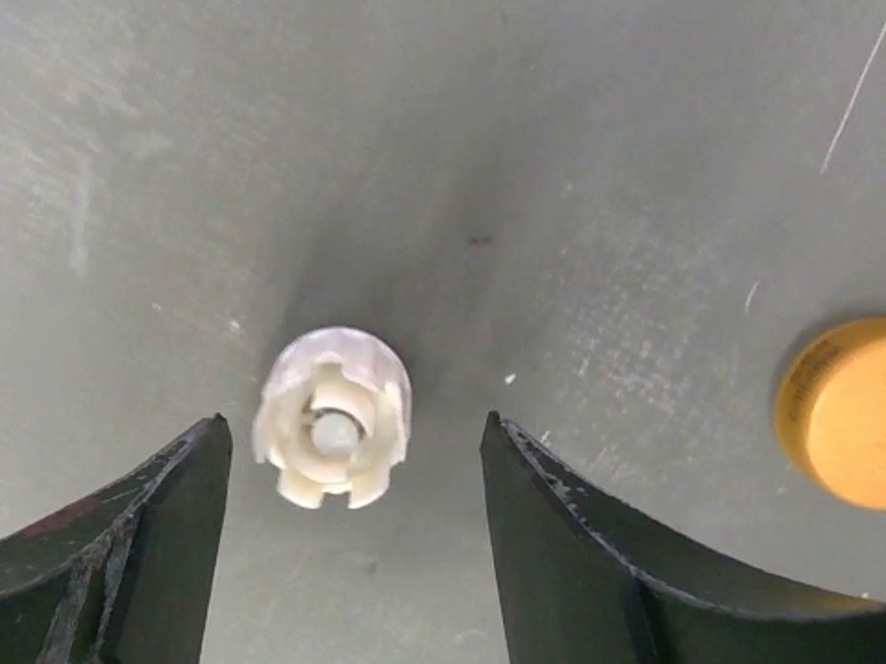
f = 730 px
In a horizontally flipped copy of this photo, which side would the orange cap at pixel [870, 407] be on compared with the white cap at pixel [335, 398], right or left?
Left.
Which edge of the image, left or right, should be trimmed inward to remove the orange cap at pixel [870, 407] while keeping the white cap at pixel [335, 398]?
Right.
